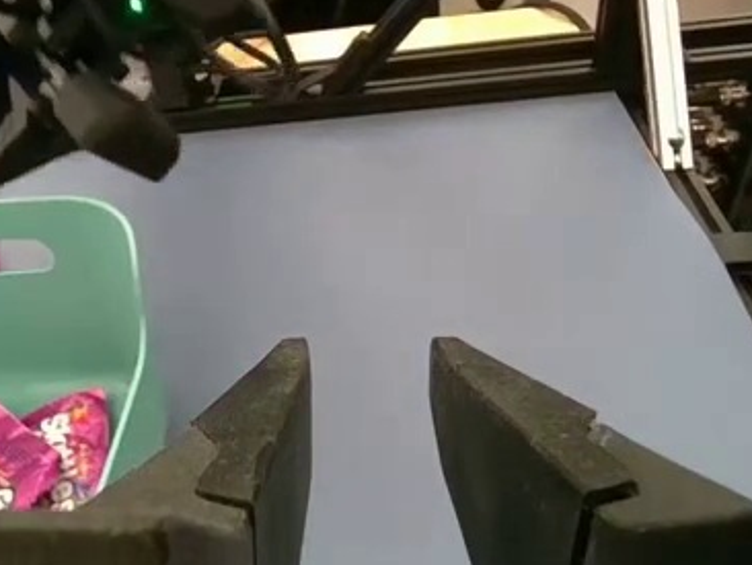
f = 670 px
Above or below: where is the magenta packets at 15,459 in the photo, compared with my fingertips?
Below.
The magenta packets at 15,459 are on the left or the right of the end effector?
Left.
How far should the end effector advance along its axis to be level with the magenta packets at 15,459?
Approximately 0.183 m.
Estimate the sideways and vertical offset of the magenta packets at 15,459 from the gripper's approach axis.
0.157 m left; 0.151 m down.
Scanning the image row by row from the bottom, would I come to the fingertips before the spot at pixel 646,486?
No.
